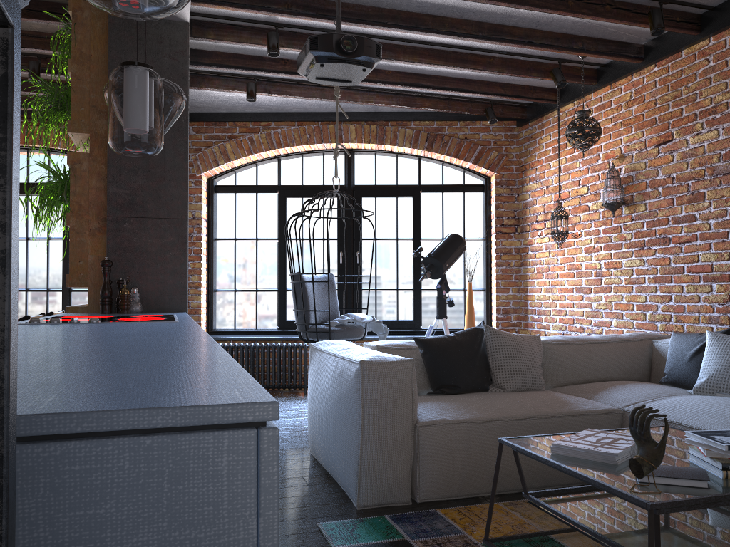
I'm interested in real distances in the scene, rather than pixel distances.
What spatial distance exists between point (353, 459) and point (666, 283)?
9.14ft

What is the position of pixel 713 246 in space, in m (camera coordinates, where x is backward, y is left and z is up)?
(-4.00, -2.21, 0.20)

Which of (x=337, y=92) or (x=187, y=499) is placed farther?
(x=337, y=92)

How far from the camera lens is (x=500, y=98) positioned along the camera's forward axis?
5.81 meters

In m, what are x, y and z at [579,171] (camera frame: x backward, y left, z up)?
(-5.32, -1.80, 0.90)

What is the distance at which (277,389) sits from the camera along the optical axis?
6.17m

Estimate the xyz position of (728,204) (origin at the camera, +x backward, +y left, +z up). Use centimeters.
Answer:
(-391, -224, 45)

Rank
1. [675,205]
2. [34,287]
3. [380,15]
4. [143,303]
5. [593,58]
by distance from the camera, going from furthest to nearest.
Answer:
1. [34,287]
2. [593,58]
3. [675,205]
4. [380,15]
5. [143,303]

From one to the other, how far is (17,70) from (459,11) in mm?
4073

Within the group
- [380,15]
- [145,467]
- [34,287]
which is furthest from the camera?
[34,287]

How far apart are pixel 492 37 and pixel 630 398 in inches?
96.5

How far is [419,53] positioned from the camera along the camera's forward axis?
4.58 m

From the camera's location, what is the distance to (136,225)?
10.9 feet

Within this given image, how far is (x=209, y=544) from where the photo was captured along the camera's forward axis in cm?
55

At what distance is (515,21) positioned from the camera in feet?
13.7

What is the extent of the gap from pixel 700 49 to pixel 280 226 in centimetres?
398

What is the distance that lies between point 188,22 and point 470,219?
4108 cm

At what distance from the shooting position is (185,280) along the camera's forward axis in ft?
11.1

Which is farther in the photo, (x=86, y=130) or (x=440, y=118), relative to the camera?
(x=440, y=118)

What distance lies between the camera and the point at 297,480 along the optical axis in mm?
3177

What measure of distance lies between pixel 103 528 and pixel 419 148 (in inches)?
233

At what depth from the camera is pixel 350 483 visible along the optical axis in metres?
2.81
